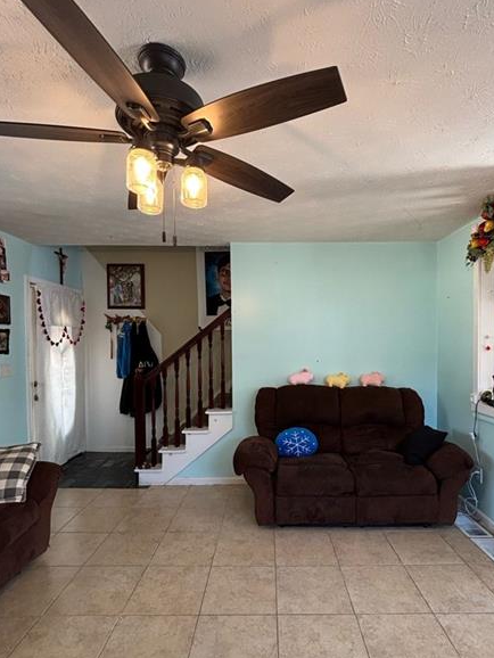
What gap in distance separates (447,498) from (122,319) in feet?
13.6

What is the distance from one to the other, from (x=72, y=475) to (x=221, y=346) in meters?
2.19

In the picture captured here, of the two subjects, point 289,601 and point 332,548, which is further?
point 332,548

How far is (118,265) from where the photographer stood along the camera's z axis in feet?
16.6

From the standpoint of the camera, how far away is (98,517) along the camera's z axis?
3.03 metres

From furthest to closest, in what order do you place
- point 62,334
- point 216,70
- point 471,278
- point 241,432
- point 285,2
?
point 62,334 → point 241,432 → point 471,278 → point 216,70 → point 285,2

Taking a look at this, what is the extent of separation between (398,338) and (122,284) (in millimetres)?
3565

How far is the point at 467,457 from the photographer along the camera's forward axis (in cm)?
260

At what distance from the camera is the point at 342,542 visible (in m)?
2.51

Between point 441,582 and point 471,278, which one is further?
point 471,278

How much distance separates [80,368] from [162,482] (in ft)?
6.71

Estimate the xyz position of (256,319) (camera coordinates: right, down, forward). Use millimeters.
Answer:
(110, -82, 3765)

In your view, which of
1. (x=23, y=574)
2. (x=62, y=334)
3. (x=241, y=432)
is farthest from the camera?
(x=62, y=334)

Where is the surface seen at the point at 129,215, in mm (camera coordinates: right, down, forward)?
(-909, -869, 2993)

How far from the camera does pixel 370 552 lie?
7.79 feet

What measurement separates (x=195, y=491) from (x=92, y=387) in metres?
2.30

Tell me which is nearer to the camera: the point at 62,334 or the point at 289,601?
the point at 289,601

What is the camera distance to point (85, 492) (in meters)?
3.58

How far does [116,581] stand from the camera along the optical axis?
217cm

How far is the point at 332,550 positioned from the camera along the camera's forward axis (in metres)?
2.42

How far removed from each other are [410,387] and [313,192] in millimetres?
2235

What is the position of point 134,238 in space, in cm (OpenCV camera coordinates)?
(-106, -84, 364)

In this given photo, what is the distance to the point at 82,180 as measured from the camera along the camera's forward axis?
238 centimetres
